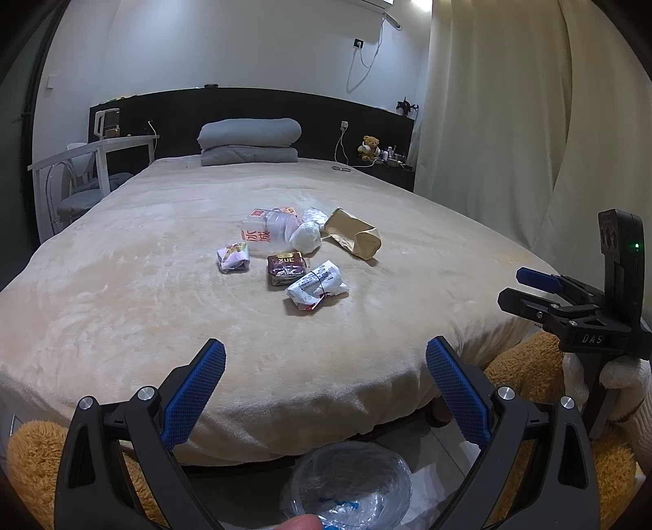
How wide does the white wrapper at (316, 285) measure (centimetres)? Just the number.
3.9
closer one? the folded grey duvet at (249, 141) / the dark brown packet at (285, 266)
dark brown packet
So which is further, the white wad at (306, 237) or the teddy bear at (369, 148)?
teddy bear
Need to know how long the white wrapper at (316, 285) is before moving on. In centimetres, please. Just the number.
7.0
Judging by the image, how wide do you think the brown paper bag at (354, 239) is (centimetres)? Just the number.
5.5
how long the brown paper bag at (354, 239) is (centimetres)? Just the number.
10.2
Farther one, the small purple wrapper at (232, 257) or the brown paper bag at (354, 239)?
brown paper bag
